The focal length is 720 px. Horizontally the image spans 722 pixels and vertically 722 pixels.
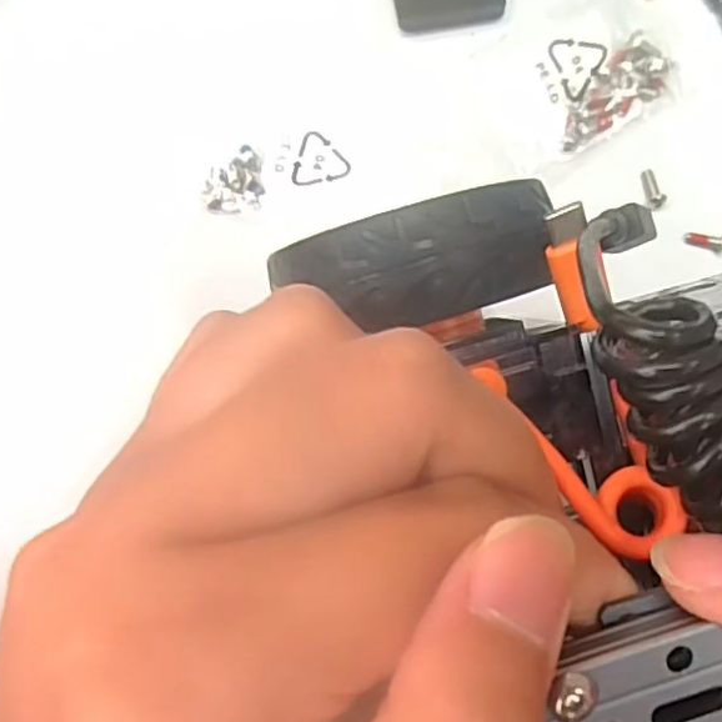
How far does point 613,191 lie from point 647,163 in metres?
0.017

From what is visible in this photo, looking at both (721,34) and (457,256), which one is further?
(721,34)

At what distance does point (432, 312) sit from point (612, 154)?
148 millimetres

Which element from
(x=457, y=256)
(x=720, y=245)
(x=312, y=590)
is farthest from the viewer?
(x=720, y=245)

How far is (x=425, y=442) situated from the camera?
0.287ft

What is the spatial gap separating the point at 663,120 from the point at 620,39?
3.2 centimetres

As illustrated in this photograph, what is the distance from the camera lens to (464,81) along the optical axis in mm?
253

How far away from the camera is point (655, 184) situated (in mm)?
251

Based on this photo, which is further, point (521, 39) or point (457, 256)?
point (521, 39)

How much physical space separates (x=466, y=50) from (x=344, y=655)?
0.226m

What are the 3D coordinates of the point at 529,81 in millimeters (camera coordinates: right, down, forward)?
(58, -89, 248)

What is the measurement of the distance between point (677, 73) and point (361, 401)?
0.231m

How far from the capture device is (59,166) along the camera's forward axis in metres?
0.279

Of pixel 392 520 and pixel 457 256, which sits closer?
pixel 392 520

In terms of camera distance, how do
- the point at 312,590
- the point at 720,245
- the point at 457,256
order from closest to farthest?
the point at 312,590
the point at 457,256
the point at 720,245

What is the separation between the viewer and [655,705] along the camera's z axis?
3.46 inches

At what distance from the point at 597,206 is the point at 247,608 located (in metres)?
0.215

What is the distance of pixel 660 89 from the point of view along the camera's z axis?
0.845 feet

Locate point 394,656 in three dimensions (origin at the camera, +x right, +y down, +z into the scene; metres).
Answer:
(0.004, 0.033, 0.076)

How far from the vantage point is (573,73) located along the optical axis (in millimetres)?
248

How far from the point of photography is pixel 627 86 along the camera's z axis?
0.843ft

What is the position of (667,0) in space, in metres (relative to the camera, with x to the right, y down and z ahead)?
(0.112, -0.125, 0.265)

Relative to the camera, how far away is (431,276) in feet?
0.466
